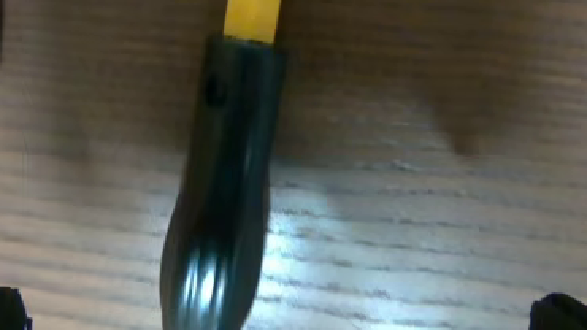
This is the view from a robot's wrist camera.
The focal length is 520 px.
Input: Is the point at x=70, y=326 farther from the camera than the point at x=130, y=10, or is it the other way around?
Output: The point at x=70, y=326 is the more distant one.
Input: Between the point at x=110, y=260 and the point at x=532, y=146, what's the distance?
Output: roughly 11.1 cm
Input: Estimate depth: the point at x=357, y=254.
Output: It's about 13.4 cm away.
